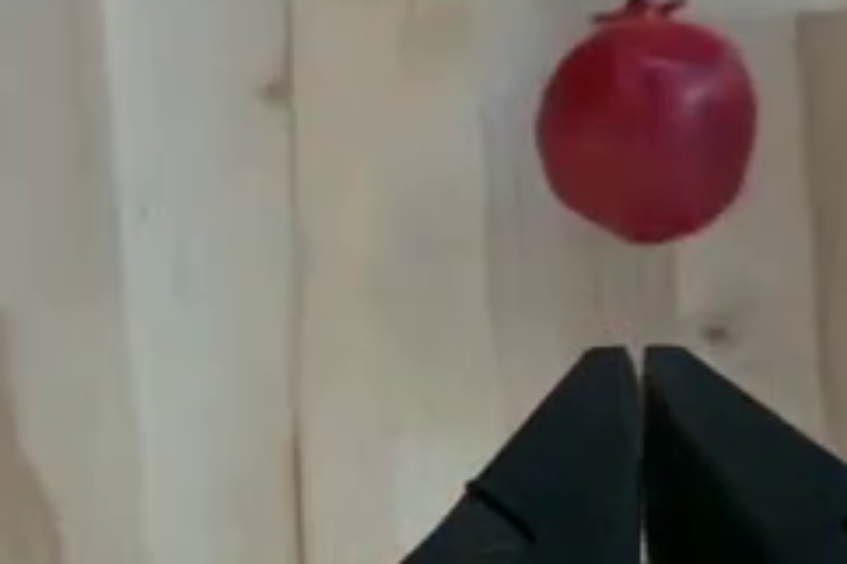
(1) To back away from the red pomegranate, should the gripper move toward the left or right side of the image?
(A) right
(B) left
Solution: B
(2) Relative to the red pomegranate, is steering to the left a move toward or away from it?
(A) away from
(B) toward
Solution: A
